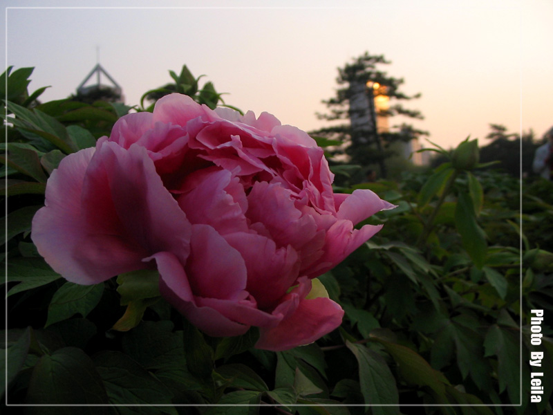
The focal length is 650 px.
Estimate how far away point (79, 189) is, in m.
0.313
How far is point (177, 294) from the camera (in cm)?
28.6
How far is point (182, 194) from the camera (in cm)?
31.7
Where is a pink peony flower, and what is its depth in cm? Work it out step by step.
Location: (209, 218)
Opposite edges: (48, 180), (350, 252)
Size in pixels = √((350 − 48)² + (252 − 180)²) = 310 px
Real size ≈ 14.8 cm
Depth = focal length × real size / size in pixels = 650 × 14.8 / 310 = 31.0 cm
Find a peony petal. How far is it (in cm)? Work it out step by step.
Location: (74, 229)
Opposite edges: (53, 171), (100, 281)
Size in pixels = √((100 − 53)² + (281 − 171)²) = 120 px
Real size ≈ 5.7 cm
Depth = focal length × real size / size in pixels = 650 × 5.7 / 120 = 30.9 cm
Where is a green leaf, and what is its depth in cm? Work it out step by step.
Location: (66, 381)
Opposite edges: (29, 382), (101, 380)
Size in pixels = √((101 − 29)² + (382 − 380)²) = 72 px
Real size ≈ 3.6 cm
Depth = focal length × real size / size in pixels = 650 × 3.6 / 72 = 32.5 cm
